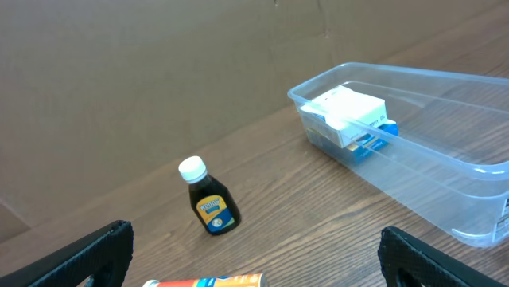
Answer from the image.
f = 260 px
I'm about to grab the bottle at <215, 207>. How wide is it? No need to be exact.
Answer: 5 cm
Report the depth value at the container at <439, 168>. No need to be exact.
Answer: 21 cm
